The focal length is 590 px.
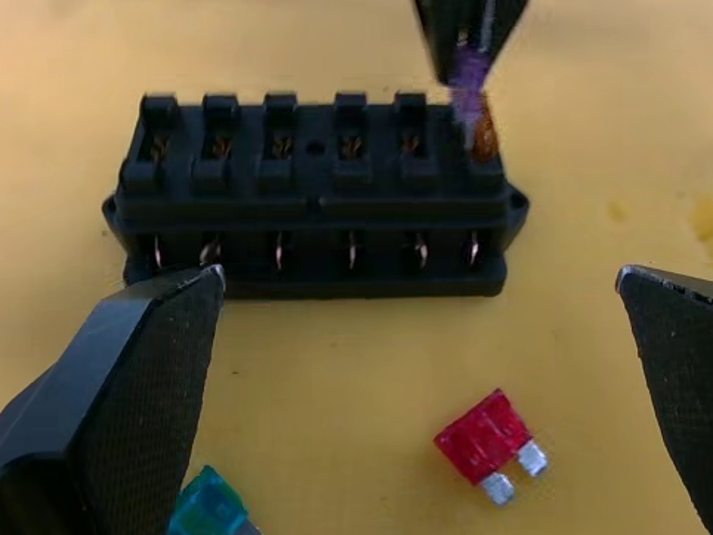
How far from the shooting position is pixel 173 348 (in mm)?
80

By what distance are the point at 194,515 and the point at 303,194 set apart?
0.072m

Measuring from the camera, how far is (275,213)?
14.1 centimetres

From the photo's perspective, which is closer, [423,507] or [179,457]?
[179,457]

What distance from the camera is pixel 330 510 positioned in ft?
0.406

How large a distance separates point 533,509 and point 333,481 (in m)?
0.042

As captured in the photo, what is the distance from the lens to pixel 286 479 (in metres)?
0.127

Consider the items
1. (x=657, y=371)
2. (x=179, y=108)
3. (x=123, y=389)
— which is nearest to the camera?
(x=123, y=389)

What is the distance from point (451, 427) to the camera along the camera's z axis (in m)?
0.129

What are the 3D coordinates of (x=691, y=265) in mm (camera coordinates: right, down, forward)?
(91, -1, 158)

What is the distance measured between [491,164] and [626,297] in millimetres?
49

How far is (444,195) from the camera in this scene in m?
0.137

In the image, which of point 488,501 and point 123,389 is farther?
point 488,501

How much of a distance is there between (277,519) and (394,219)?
0.232ft

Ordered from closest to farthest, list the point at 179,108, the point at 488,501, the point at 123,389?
the point at 123,389
the point at 488,501
the point at 179,108

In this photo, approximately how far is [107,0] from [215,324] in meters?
0.194

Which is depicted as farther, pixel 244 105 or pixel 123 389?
pixel 244 105

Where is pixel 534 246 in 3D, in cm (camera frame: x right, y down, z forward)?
(4.9, -0.6, 16.3)

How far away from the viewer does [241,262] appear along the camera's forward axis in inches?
5.92

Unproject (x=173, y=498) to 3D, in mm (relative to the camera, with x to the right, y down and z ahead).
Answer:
(-25, 31, 81)

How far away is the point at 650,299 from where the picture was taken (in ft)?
0.301

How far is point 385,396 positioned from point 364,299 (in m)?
0.027

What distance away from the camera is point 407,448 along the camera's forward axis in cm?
13.0
